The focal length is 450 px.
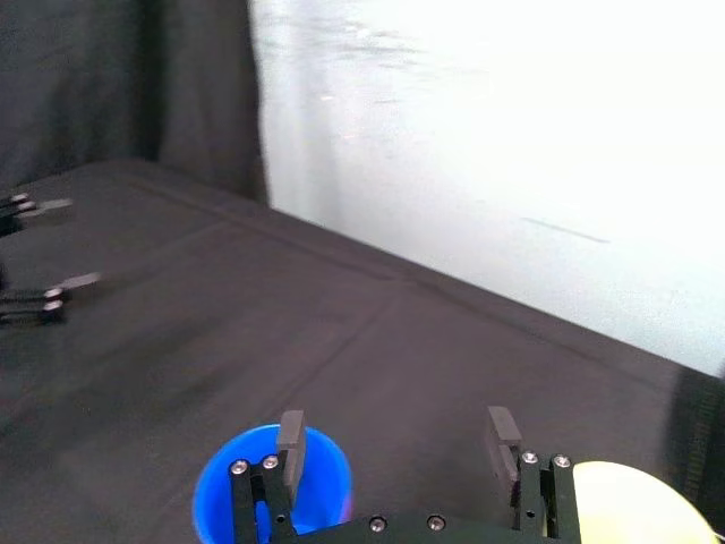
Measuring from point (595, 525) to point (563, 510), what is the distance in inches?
4.68

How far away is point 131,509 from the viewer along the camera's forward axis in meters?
0.274

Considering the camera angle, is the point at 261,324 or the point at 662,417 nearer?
the point at 662,417

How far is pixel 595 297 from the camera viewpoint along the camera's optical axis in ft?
2.173

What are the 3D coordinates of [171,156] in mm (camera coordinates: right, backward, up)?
(-364, -827, 228)

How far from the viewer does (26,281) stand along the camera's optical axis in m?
0.468

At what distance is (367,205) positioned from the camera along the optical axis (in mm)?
866

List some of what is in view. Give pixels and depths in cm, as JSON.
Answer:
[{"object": "blue cup", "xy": [322, 477], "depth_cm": 22.0}, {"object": "yellow-green cup", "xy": [629, 506], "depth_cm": 21.1}]

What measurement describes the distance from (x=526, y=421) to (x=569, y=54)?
452 mm

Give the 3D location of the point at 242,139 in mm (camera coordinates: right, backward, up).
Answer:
(-223, -798, 250)

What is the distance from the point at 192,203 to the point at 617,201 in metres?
0.572

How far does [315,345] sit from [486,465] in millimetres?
171

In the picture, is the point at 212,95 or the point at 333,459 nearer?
the point at 333,459

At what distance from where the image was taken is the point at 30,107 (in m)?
0.644

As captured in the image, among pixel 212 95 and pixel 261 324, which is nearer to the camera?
pixel 261 324

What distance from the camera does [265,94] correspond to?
0.896m

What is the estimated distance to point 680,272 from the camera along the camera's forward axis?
1.881ft

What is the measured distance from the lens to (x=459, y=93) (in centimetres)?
64.7
